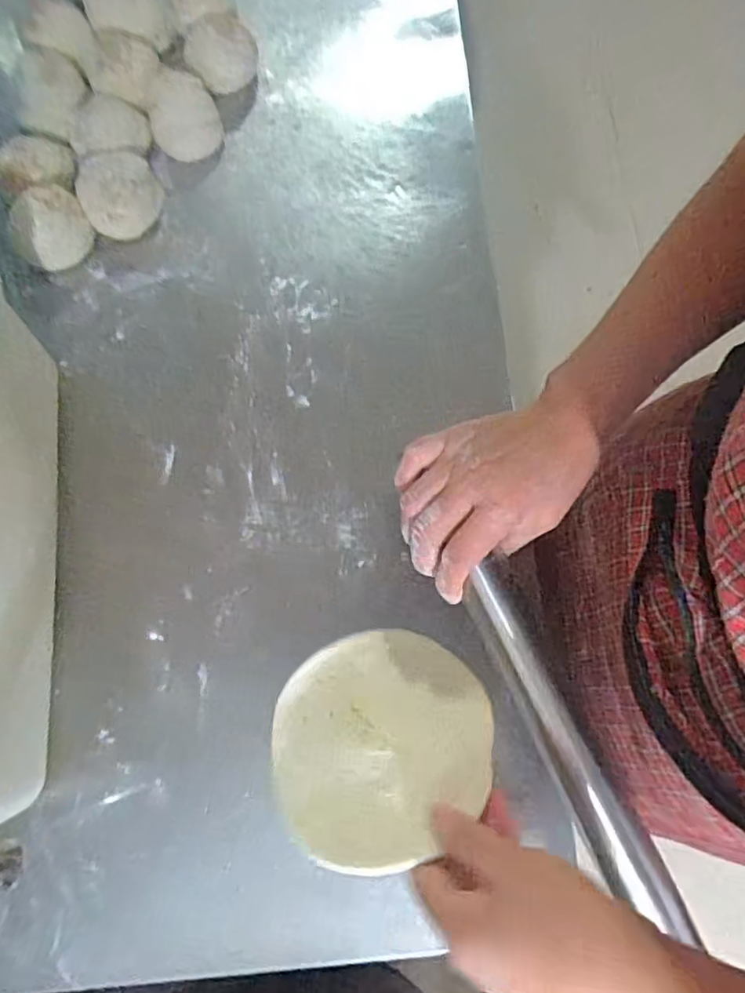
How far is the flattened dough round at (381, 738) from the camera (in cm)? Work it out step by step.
Edge pixels: (381, 629), (381, 876)
True size ~ 15.2 cm
Apparent size = 876 - 629 = 247 px
Focal length ~ 600 px
Distance = focal length * true size / apparent size = 600 * 15.2 / 247 = 36.9 cm
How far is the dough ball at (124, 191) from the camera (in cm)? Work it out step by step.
Edge pixels: (119, 151), (119, 242)
True size ~ 7.5 cm
Apparent size = 242 - 151 = 91 px
Distance = focal length * true size / apparent size = 600 * 7.5 / 91 = 49.5 cm
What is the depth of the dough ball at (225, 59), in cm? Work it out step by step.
Edge pixels: (220, 13), (220, 96)
True size ~ 7.3 cm
Apparent size = 96 - 13 = 83 px
Distance = focal length * true size / apparent size = 600 * 7.3 / 83 = 52.8 cm
